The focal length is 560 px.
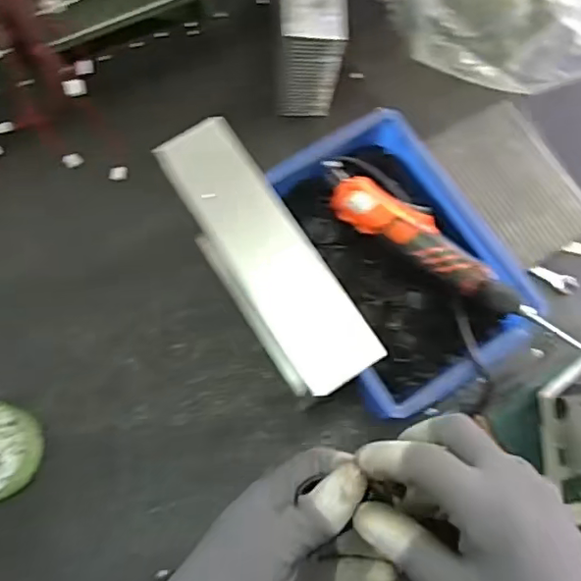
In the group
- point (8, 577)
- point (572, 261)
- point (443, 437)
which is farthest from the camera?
point (572, 261)

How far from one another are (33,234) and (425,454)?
52.1 centimetres

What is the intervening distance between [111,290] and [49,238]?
9.0cm

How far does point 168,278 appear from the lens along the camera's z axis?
26.46 inches

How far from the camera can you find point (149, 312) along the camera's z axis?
655mm

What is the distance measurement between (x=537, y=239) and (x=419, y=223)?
0.163 m

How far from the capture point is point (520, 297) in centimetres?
58.7

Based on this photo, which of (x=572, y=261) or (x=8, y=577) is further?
(x=572, y=261)

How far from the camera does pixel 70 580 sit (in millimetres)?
570

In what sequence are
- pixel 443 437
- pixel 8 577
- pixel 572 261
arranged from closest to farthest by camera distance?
pixel 443 437 < pixel 8 577 < pixel 572 261

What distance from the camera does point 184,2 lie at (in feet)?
2.288

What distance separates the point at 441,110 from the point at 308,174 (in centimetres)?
24.5

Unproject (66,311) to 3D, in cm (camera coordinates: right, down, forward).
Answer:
(-25.3, 2.3, 63.5)

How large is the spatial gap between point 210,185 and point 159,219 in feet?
0.816

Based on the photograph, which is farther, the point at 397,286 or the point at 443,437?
the point at 397,286

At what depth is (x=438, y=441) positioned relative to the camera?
0.976 feet

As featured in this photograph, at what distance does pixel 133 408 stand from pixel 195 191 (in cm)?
27.8

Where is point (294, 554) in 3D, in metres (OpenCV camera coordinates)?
(0.002, 0.136, 0.292)

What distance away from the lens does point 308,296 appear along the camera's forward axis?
43.5 cm

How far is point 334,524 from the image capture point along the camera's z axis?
298mm

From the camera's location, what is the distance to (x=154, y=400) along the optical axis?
2.046 feet

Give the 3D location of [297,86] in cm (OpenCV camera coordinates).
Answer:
(0.9, -24.4, 67.0)
